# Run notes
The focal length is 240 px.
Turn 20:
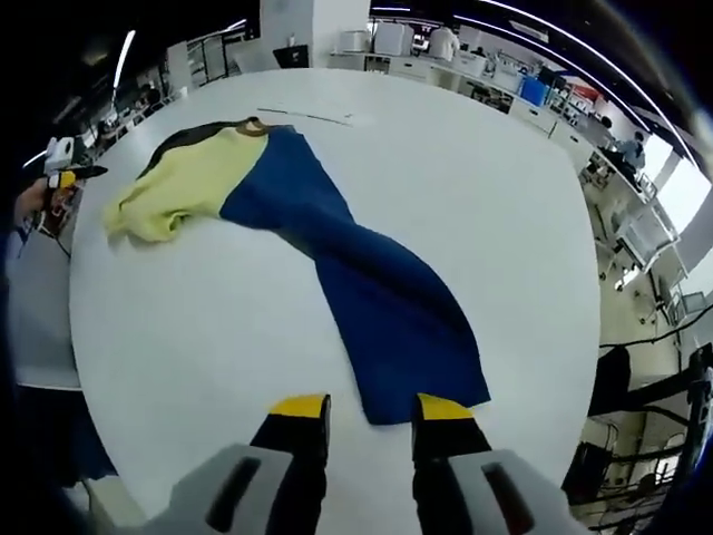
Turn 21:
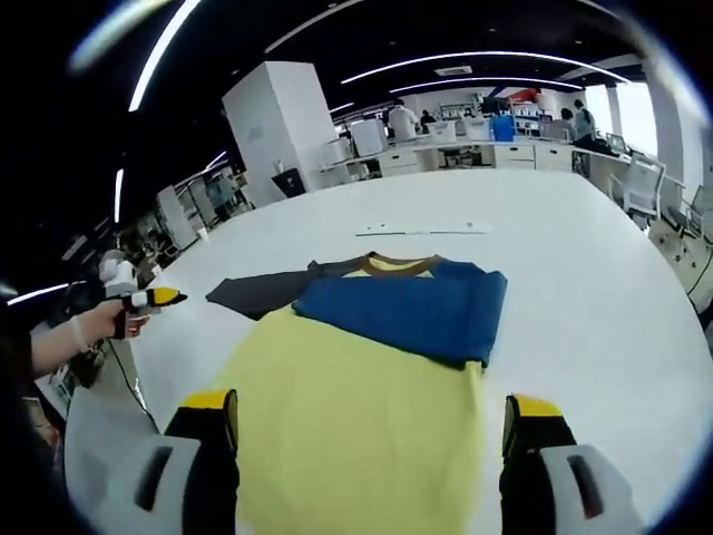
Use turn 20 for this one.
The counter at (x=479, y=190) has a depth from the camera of ten inches.
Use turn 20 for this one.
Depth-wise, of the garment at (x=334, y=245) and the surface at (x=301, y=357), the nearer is the surface at (x=301, y=357).
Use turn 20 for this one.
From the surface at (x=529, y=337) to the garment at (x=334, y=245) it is seven inches.
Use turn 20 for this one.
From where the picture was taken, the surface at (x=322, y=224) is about eight inches away.
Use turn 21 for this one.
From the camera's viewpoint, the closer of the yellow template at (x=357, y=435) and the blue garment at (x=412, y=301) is the yellow template.
